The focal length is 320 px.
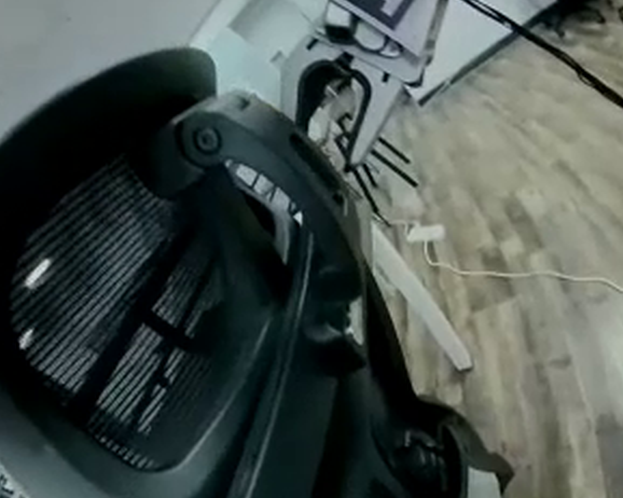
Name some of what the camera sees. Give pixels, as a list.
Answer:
- mesh backrest [102,311]

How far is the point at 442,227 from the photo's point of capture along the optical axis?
1844mm

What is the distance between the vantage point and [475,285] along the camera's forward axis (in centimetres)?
139.9

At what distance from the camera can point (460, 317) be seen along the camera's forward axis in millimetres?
1329

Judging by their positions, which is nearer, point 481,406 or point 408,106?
point 481,406

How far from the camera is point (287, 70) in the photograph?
0.32 m

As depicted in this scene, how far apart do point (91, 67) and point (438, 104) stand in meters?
3.39

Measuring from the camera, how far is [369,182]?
2.85 m

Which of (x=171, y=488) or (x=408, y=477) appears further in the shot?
(x=408, y=477)

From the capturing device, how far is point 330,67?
1.017ft

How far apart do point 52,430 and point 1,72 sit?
385.0 cm

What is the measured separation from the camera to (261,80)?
463.9 centimetres

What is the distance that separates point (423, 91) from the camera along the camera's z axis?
3245 millimetres

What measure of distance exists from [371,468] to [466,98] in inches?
123.19

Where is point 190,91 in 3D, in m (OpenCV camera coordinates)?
(-0.068, -0.100, 0.192)

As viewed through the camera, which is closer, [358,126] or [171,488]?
[171,488]

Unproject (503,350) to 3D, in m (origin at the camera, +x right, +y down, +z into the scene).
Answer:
(0.689, 0.312, 1.097)

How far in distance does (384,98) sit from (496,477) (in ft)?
1.88
